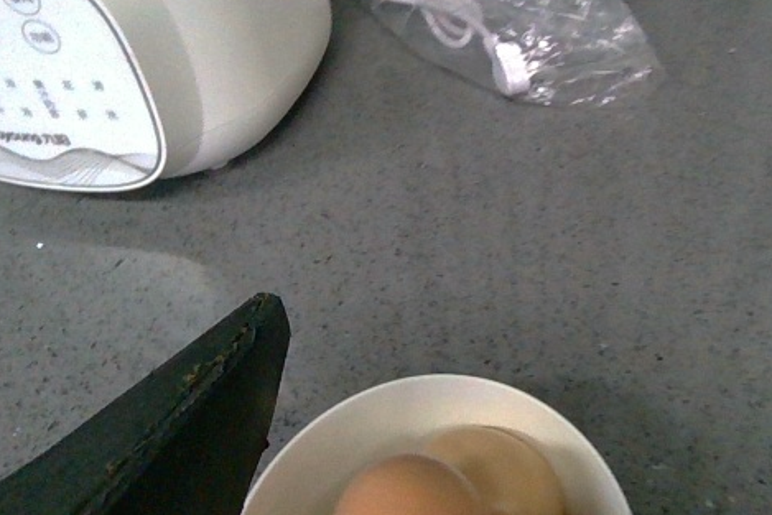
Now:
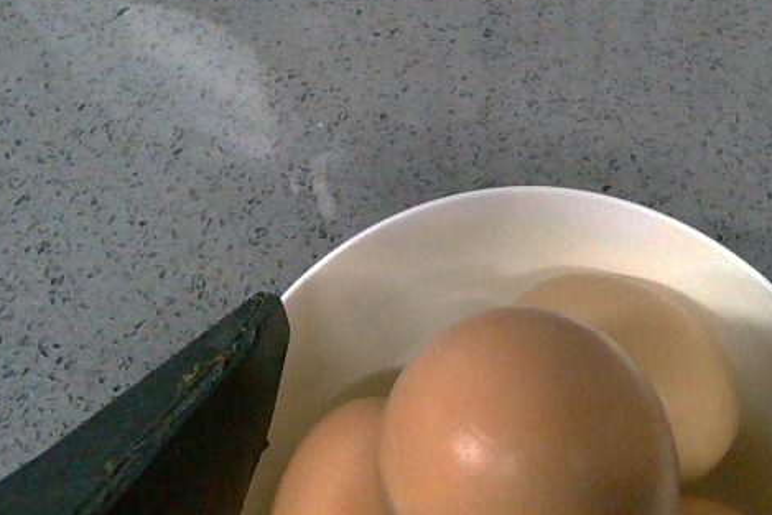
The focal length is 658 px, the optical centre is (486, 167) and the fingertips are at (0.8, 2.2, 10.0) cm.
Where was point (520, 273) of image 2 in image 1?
[424, 434]
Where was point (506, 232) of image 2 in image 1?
[410, 407]
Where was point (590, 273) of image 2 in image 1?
[466, 430]
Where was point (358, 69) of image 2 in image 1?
[304, 291]
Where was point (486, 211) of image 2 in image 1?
[395, 398]
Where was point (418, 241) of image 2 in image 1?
[353, 424]
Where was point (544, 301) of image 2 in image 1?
[434, 448]
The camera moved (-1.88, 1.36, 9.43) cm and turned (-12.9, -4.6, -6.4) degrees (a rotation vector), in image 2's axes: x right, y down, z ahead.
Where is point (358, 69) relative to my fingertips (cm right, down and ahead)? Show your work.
Same point in image 1: (304, 291)
Lens distortion: small
Corrected for the turn = (304, 291) rotated by (12.9, 4.6, 6.4) degrees = (358, 123)
Disparity in y = 123 - 69 = 54 px
Pixels from centre = 123 - 167 = -44 px
Depth = (focal length * move down - pixels from centre * move ahead) / disparity = (658 * 1.36 - (-44) * 9.43) / 54 = (894.88 - (-414.92)) / 54 = 1309.8 / 54 = 24.3 cm
Right of the camera = (x - centre x) * depth / focal length = (358 - 486) * 24.3 / 658 = -4.7 cm
Down from the camera = (y - centre y) * depth / focal length = (69 - 167) * 24.3 / 658 = -3.6 cm
From the fingertips = (right, down, depth) - fingertips = (-4.7, -3.6, 24.3) - (0.8, 2.2, 10.0) = (-5.5, -5.8, 14.3) cm
Between the fingers? no
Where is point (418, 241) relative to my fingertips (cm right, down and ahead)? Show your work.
Same point in image 1: (353, 424)
Lens distortion: small, but the parallax is too slight for a reliable depth
Estimated depth ~ 13.9 cm
Right of the camera = (x - centre x) * depth / focal length = (418 - 486) * 13.9 / 658 = -1.4 cm
Down from the camera = (y - centre y) * depth / focal length = (241 - 167) * 13.9 / 658 = 1.6 cm
From the fingertips = (right, down, depth) - fingertips = (-1.4, 1.6, 13.9) - (0.8, 2.2, 10.0) = (-2.2, -0.6, 3.9) cm
Between the fingers? no
